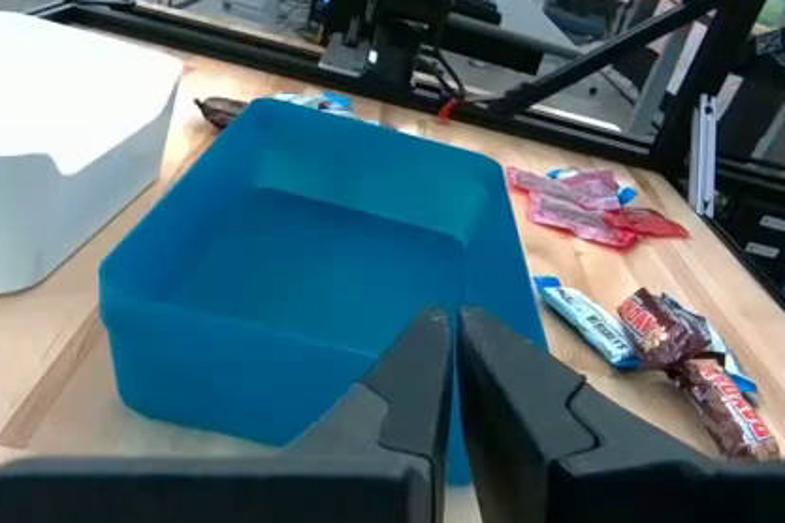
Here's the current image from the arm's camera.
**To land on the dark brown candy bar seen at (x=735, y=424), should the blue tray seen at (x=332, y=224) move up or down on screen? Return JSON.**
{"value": "down"}

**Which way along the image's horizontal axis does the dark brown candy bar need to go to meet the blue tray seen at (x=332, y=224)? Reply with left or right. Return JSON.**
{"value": "left"}

